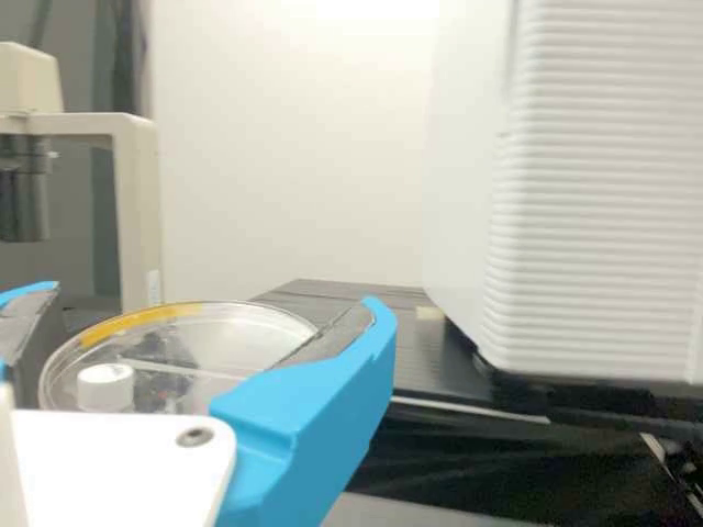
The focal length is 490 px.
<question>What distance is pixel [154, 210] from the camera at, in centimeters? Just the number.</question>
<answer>53.5</answer>
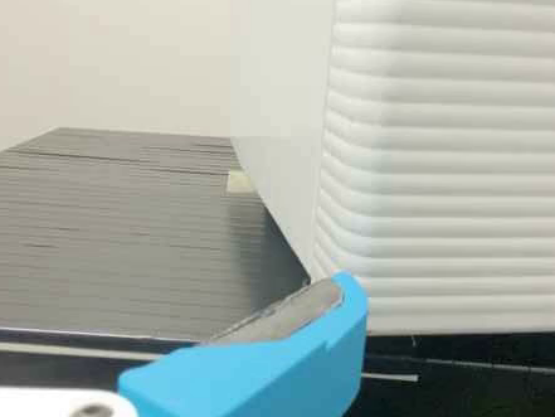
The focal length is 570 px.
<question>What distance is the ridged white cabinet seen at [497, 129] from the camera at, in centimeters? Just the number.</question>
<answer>19.1</answer>
